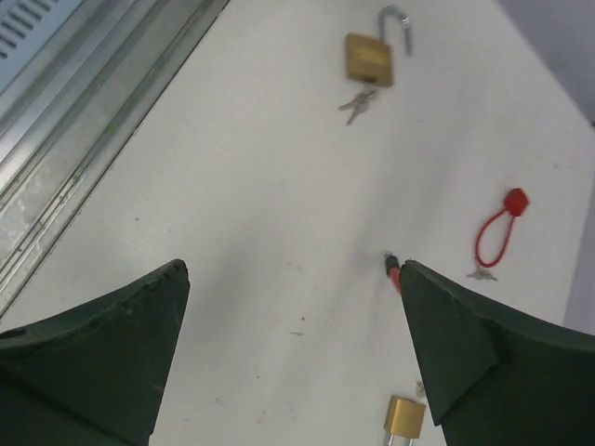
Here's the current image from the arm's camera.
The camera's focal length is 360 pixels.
**i need the depth for the point at (x=96, y=16)**
Roughly 12.2 inches.

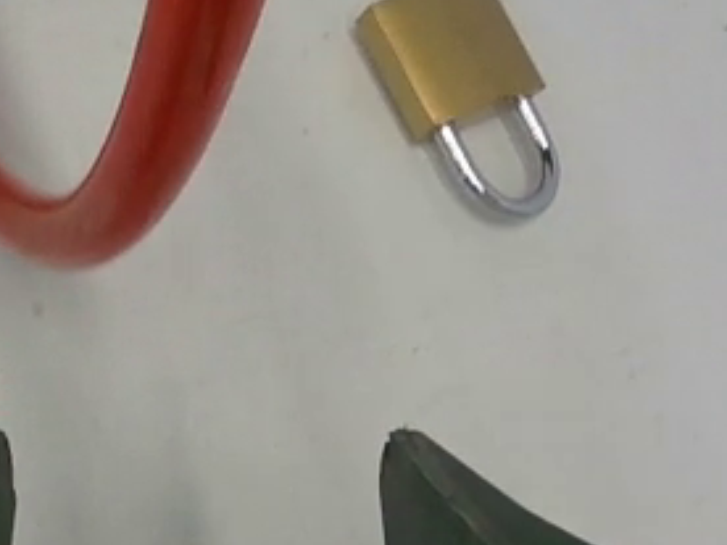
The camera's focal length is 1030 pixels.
**i need the depth for the point at (x=385, y=275)**
Roughly 10.9 inches.

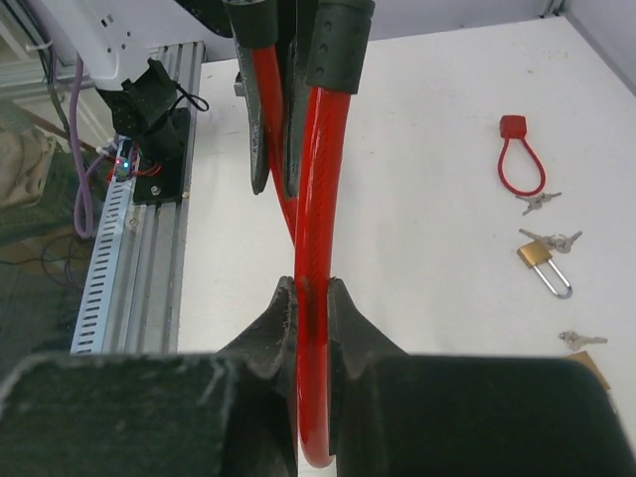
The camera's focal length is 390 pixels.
**i need the depth for the point at (x=399, y=81)**
Roughly 25.9 inches.

